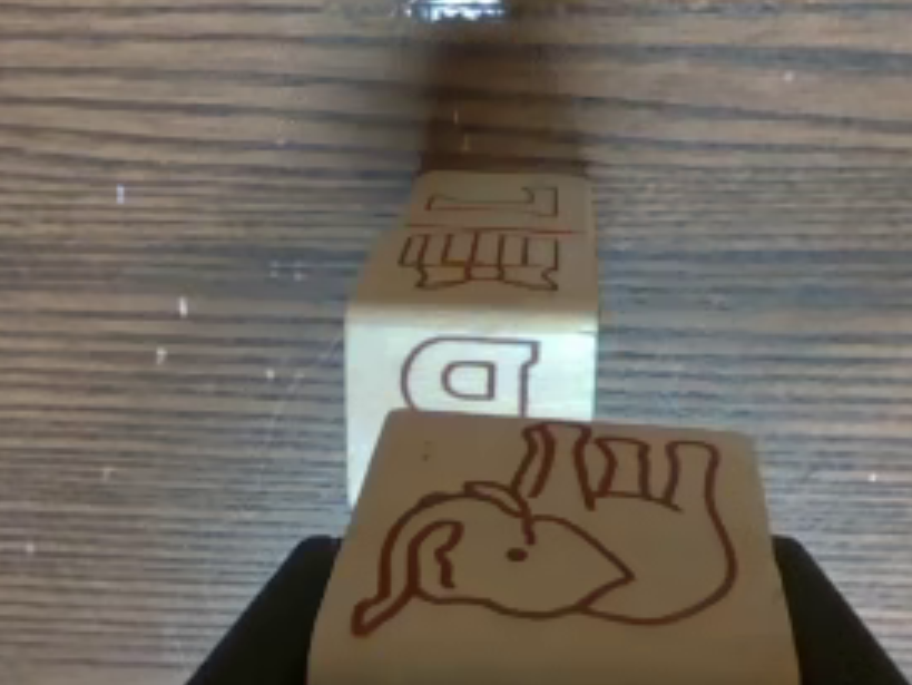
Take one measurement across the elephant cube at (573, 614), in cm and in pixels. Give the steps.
True size ≈ 3.3 cm
Opposite edges: (322, 614), (786, 614)
Apparent size = 786 − 322 = 464 px
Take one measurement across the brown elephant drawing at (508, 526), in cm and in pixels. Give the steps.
True size ≈ 2.5 cm
Opposite edges: (388, 532), (718, 517)
Apparent size = √((718 − 388)² + (532 − 517)²) = 330 px
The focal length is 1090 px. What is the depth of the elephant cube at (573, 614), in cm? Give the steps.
Distance from the camera = focal length × true size / apparent size = 1090 × 3.3 / 464 = 7.8 cm
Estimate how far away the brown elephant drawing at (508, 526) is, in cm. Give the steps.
Distance from the camera = focal length × true size / apparent size = 1090 × 2.5 / 330 = 8.3 cm
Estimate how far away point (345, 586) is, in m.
0.08
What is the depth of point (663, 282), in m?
0.19
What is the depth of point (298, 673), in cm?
7.3
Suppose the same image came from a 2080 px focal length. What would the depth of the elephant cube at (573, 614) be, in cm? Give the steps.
Distance from the camera = focal length × true size / apparent size = 2080 × 3.3 / 464 = 14.8 cm
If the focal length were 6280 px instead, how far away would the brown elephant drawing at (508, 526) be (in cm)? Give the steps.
Distance from the camera = focal length × true size / apparent size = 6280 × 2.5 / 330 = 47.6 cm
